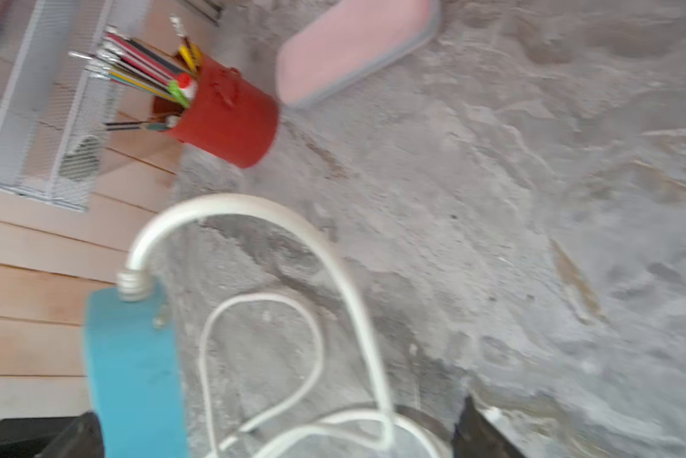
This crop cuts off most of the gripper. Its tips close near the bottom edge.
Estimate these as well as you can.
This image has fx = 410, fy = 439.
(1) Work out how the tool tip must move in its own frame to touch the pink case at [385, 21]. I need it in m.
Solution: Measured from the fingertips in the tool frame, the pink case at [385, 21] lies 0.087 metres right, 0.057 metres up and 0.324 metres forward.
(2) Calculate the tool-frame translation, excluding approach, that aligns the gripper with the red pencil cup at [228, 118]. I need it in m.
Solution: The in-plane displacement from the gripper axis to the red pencil cup at [228, 118] amounts to 0.060 metres left and 0.038 metres down.
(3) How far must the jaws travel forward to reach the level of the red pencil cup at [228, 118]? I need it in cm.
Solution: Ignoring sideways offset, the red pencil cup at [228, 118] is ahead of the fingertips along the gripper's pointing direction by 37.1 centimetres.
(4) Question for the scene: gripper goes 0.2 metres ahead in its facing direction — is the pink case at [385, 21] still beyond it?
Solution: Yes
